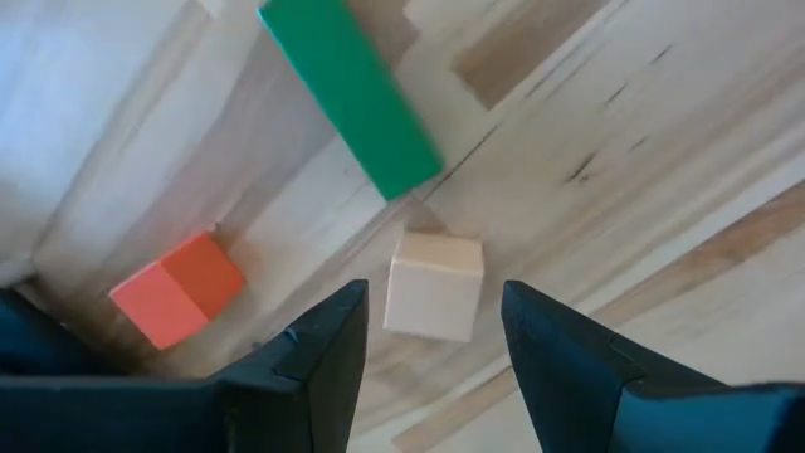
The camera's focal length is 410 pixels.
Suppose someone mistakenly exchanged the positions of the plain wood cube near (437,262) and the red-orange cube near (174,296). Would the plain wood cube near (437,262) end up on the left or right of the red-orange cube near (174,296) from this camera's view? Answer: left
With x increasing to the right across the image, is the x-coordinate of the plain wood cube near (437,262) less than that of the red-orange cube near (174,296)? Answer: no
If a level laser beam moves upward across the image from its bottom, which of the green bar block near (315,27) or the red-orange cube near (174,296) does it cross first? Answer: the red-orange cube
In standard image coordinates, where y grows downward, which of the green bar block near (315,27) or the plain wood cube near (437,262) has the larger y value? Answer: the plain wood cube
